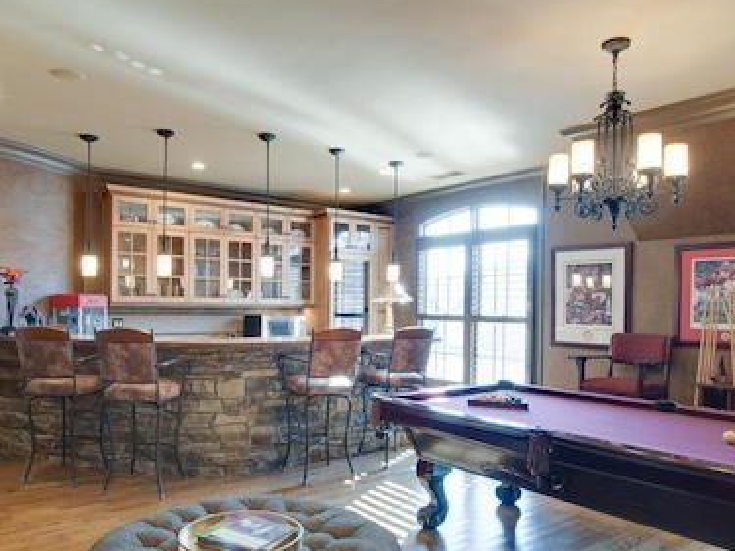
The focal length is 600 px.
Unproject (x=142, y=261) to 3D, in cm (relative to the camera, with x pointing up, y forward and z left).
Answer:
(14, 629, 240)

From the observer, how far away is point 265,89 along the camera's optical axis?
4.03m

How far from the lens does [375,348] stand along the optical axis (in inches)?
213

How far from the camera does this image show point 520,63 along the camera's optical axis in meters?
3.66

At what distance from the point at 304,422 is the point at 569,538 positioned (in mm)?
2267

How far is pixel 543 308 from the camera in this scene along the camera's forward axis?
21.0ft

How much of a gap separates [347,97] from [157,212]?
10.1 ft

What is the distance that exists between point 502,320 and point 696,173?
269 centimetres

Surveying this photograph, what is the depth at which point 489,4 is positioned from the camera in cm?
297

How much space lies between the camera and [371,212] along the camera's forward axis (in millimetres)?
8408

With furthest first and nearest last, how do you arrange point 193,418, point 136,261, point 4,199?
point 136,261 > point 4,199 > point 193,418

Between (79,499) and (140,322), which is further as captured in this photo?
(140,322)

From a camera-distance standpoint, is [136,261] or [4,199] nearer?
[4,199]

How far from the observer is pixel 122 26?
3.16 metres

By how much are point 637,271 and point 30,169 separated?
5687mm

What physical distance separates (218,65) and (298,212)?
152 inches

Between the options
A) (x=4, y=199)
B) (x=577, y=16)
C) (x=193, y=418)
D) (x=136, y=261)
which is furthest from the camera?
(x=136, y=261)

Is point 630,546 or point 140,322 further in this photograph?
point 140,322

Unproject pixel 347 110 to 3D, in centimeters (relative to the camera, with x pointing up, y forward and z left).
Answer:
(119, 446, 15)

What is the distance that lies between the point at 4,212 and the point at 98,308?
46.3 inches

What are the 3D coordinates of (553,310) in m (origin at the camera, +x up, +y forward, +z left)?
(-0.38, 6.28, -1.92)

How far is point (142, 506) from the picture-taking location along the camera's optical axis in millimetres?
3772

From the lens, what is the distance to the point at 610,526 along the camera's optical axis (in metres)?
3.61
